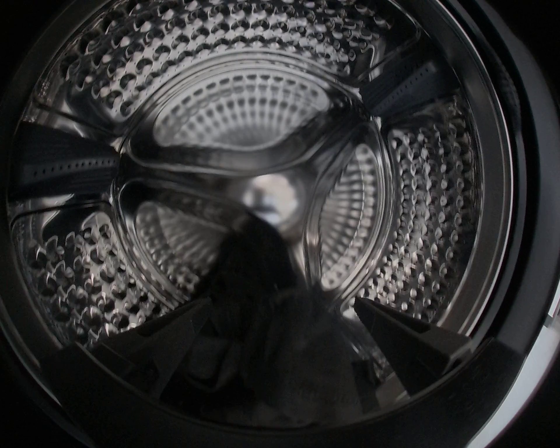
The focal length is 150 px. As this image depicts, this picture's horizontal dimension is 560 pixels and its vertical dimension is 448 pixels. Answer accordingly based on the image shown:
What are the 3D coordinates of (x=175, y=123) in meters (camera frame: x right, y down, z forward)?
(-0.155, -0.149, 0.171)

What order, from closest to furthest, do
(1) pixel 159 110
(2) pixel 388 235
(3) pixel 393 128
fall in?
(1) pixel 159 110, (3) pixel 393 128, (2) pixel 388 235

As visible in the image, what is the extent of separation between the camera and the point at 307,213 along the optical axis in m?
0.201

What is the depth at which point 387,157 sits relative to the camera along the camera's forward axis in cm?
24.3

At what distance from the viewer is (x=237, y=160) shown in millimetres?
173

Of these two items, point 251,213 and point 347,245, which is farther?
point 347,245

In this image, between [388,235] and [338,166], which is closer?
[338,166]

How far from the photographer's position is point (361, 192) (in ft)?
0.936

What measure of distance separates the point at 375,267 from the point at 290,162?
26.1 centimetres

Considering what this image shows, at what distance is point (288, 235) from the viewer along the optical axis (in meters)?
0.203

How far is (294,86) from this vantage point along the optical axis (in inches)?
8.08

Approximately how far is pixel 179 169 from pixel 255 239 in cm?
13.9

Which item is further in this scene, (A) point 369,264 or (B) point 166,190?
(A) point 369,264

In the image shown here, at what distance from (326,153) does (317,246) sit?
0.456 feet

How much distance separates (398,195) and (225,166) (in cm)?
30.5

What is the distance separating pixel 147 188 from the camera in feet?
0.561

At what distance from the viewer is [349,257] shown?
30.0cm

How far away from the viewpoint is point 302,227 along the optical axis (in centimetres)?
20.5

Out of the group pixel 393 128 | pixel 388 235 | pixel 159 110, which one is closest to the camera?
pixel 159 110

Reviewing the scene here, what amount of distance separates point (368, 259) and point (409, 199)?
0.143 metres

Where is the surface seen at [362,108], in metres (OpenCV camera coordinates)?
(0.149, -0.207, 0.209)

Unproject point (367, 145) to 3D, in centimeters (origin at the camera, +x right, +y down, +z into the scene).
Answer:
(16.6, -14.9, 24.6)

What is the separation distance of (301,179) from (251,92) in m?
0.164
